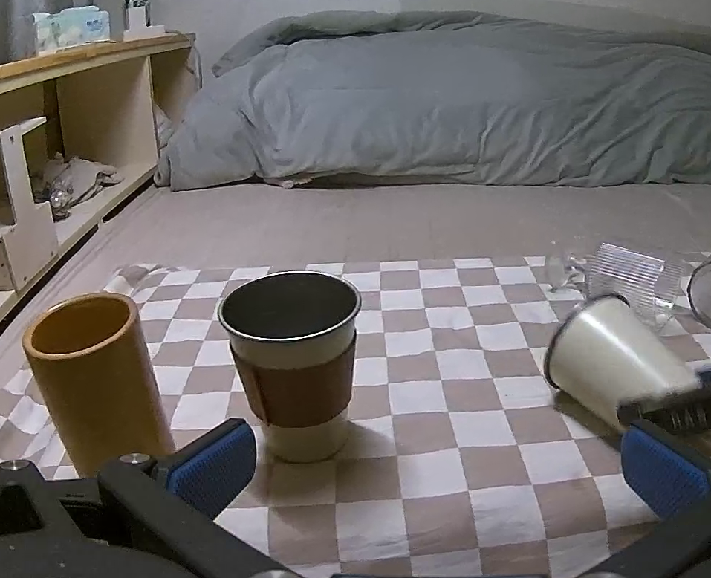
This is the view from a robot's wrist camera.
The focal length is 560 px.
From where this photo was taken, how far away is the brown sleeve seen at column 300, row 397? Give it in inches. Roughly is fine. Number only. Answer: 12
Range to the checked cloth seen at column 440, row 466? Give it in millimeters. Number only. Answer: 336
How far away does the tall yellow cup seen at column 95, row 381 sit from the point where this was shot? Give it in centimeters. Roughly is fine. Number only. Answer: 26
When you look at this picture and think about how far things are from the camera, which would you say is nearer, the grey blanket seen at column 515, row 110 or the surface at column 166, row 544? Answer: surface at column 166, row 544
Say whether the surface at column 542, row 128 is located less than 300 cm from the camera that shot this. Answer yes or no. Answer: Yes.
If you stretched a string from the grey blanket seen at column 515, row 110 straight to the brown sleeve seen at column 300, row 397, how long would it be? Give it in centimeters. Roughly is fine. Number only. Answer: 99
